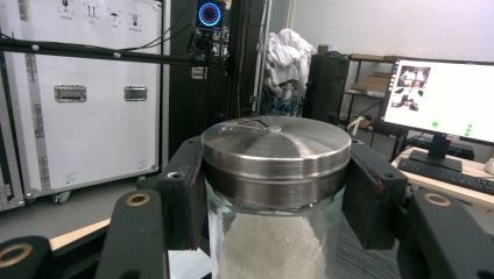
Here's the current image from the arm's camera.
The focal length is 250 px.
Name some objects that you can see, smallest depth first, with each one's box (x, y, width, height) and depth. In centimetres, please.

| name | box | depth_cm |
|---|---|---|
| black keyboard | [398, 158, 96, 37] | 102.7 |
| computer monitor | [380, 58, 114, 113] | 119.5 |
| white flight case | [0, 58, 24, 154] | 145.8 |
| white flight case | [0, 0, 162, 200] | 159.3 |
| cardboard box | [370, 72, 21, 8] | 268.4 |
| cardboard box | [365, 76, 24, 16] | 270.0 |
| cardboard box | [351, 53, 32, 7] | 277.9 |
| cardboard box | [351, 84, 16, 8] | 288.6 |

